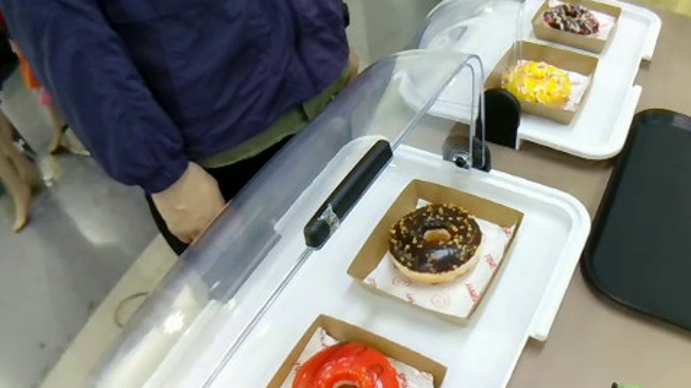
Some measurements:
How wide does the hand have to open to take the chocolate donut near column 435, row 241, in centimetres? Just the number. 9.3
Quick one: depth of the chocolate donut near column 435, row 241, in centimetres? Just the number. 51.5
